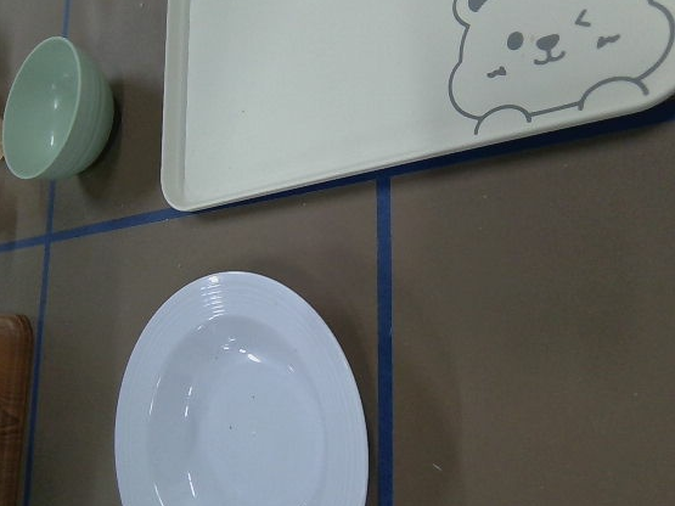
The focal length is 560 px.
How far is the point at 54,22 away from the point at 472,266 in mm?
577

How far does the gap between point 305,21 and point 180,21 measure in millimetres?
141

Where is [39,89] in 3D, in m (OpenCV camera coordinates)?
(-0.296, -0.163, 0.554)

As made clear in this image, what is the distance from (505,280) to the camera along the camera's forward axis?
0.308 metres

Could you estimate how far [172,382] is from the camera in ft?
1.350

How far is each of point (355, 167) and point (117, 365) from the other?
286 mm

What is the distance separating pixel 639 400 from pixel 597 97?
15.2cm

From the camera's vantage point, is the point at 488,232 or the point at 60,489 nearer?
the point at 488,232

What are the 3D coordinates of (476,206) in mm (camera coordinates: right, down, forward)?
(79, -27, 323)

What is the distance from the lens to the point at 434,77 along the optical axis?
1.140 feet

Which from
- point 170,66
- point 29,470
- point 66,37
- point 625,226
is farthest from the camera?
point 66,37

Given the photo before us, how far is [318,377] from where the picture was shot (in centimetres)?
33.3

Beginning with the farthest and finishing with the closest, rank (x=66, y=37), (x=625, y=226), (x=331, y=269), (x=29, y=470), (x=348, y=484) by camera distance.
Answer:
(x=66, y=37), (x=29, y=470), (x=331, y=269), (x=348, y=484), (x=625, y=226)

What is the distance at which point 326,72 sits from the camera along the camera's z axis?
396 mm

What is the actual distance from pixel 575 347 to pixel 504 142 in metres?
0.118

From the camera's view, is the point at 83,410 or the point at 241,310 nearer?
the point at 241,310

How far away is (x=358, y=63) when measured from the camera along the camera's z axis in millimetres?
382

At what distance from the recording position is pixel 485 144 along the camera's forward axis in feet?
1.033

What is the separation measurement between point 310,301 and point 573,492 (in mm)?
190

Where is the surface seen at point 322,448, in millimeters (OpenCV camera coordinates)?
(-9, 122, 347)

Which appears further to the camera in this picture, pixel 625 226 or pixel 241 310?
pixel 241 310

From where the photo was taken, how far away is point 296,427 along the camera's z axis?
0.363 meters

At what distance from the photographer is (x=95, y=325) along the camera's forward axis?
0.514 m
